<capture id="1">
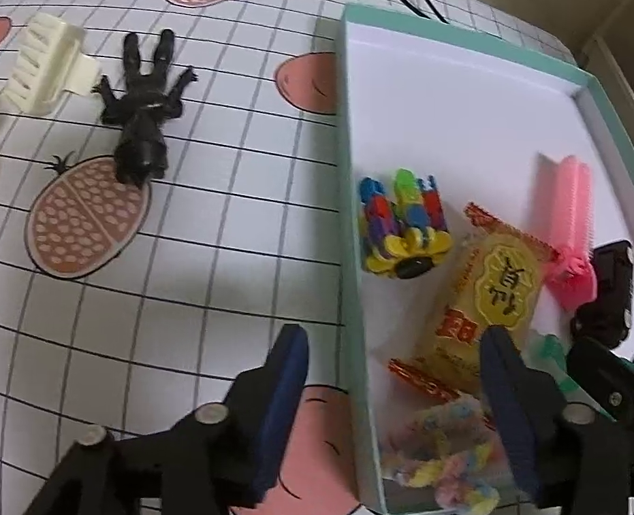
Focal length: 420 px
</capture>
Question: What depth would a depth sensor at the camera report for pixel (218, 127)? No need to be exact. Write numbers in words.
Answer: nine inches

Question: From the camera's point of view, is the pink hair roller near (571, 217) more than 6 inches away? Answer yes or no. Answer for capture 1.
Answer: yes

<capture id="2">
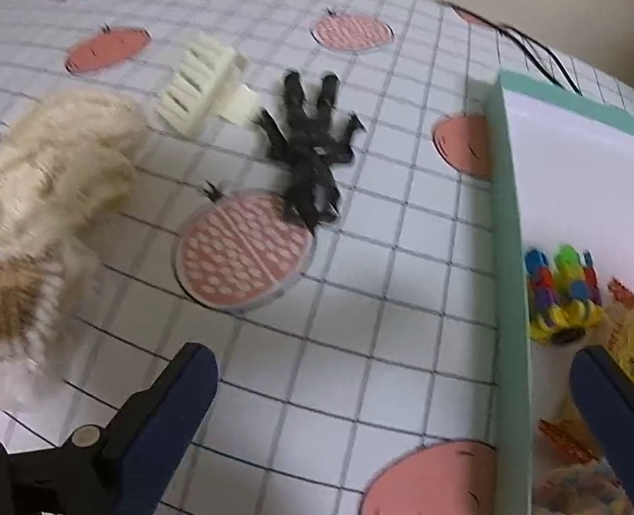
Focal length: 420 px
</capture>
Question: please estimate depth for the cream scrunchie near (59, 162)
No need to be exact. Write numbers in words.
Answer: six inches

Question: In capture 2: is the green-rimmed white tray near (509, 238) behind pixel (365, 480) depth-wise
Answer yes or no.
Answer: yes

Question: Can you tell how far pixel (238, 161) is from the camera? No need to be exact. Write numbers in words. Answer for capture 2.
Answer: nine inches

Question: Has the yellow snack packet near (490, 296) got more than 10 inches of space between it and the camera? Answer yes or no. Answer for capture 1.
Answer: no

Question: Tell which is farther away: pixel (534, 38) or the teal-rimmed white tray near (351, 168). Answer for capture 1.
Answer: pixel (534, 38)

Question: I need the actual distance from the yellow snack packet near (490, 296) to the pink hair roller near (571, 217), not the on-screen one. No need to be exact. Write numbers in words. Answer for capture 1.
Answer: three inches

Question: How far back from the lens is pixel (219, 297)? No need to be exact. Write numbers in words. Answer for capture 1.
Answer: seven inches

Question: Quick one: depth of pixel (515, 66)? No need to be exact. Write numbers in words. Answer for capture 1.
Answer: eleven inches

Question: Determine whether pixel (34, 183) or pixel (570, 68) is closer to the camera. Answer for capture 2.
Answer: pixel (34, 183)

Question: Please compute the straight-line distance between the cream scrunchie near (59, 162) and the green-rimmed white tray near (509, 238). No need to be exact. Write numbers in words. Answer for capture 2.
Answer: nine inches

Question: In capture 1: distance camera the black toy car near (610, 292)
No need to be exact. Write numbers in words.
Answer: seven inches

